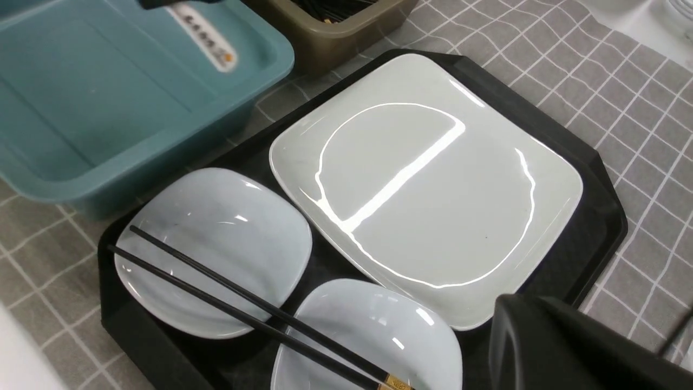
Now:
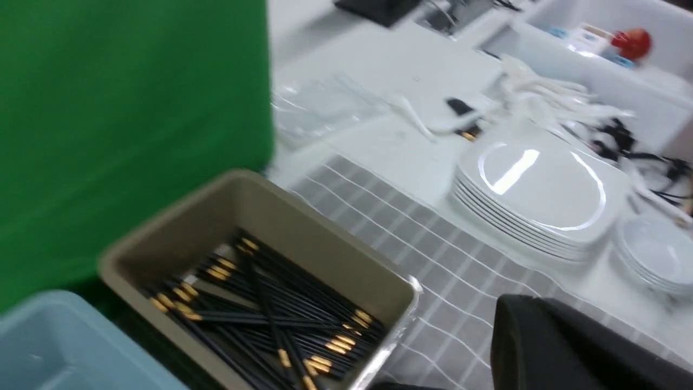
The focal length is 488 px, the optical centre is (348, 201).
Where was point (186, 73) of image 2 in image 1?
out of view
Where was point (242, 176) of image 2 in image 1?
out of view
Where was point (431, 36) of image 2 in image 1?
out of view
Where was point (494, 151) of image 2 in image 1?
out of view
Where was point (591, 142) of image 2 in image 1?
out of view
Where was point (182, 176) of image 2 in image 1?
out of view
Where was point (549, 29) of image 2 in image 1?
out of view
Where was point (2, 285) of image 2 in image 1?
out of view
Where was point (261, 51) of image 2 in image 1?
out of view
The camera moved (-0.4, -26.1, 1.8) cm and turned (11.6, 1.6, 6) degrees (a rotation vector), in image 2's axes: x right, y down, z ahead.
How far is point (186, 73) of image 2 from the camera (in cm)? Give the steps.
Same point in image 1: out of view, so can't triangulate
Estimated depth ≈ 50.3 cm
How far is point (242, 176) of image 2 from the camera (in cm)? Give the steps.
Same point in image 1: out of view, so can't triangulate
Estimated depth ≈ 63.6 cm
